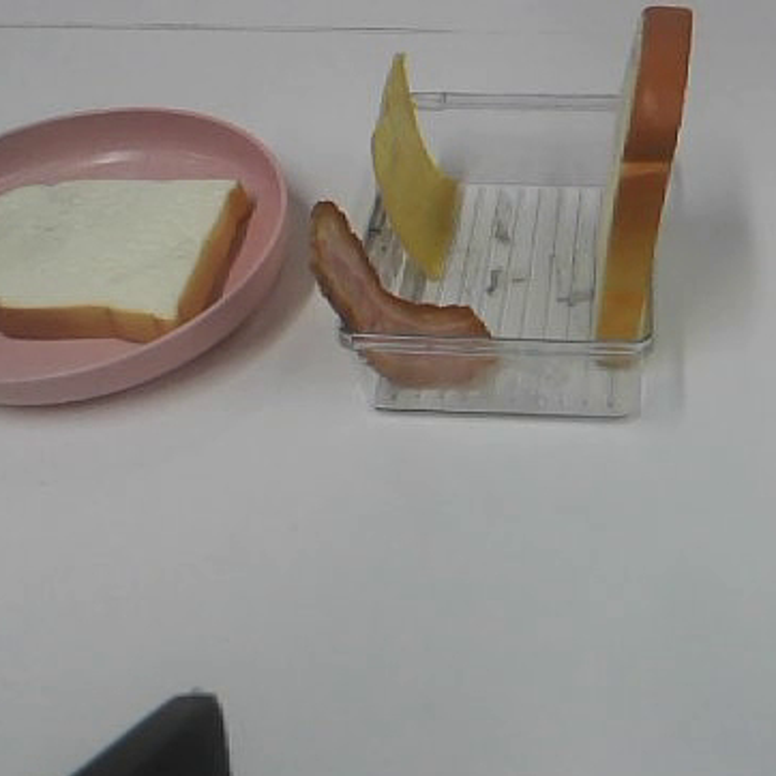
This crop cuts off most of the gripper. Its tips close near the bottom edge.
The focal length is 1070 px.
- the plate at (x=67, y=363) lateral side vs the fingertips: left
- side shift to align with the strip at (x=386, y=299) (inches; positive means left): +2
- fingertips to the plate at (x=67, y=363) along approach axis (inches): 15
